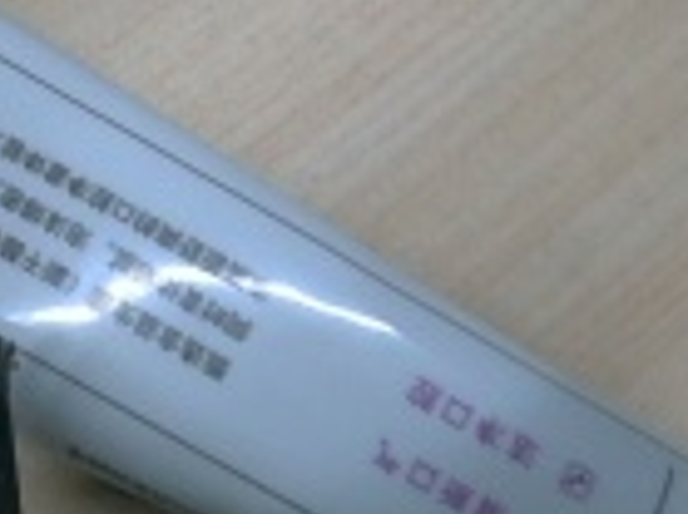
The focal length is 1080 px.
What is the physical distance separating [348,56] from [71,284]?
0.163ft

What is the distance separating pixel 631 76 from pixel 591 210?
0.76 inches

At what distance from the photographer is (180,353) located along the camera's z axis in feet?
0.341

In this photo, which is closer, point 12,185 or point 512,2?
point 12,185

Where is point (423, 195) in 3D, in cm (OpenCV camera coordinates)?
(1.0, -0.7, 13.4)

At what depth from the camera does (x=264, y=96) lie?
0.436 feet

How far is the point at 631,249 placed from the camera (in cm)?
13.7

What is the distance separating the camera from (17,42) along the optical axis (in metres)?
0.112

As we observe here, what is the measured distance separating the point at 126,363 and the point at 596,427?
0.047 meters

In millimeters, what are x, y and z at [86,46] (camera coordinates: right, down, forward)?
(-31, -25, 130)

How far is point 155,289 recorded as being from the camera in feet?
0.343

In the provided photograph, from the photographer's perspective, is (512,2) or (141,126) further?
(512,2)

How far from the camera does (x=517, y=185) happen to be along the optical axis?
0.447 feet

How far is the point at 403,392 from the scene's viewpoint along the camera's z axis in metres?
0.104

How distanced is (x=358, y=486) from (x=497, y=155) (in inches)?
2.02

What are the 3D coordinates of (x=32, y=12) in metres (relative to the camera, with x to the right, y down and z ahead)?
(-0.037, -0.029, 0.130)

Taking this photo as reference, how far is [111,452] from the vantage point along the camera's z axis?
0.350ft

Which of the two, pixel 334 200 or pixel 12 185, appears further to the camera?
pixel 334 200

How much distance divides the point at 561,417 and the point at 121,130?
0.173 ft

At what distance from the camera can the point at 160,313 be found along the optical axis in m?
0.104
